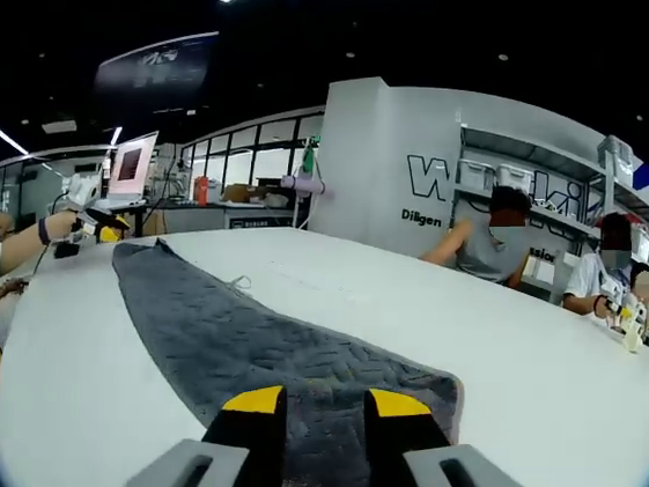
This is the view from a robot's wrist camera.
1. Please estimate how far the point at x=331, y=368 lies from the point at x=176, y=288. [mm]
Looks like 280 mm.
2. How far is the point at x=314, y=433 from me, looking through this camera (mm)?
I'd estimate 135 mm.
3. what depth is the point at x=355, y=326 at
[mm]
The depth is 354 mm.
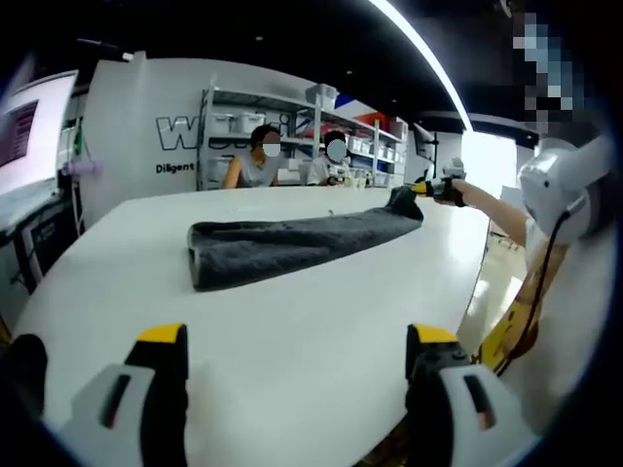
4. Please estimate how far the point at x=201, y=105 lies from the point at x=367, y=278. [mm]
Looks like 3201 mm.
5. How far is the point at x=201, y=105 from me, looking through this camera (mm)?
I'd estimate 2273 mm.
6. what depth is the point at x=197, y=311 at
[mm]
The depth is 172 mm.
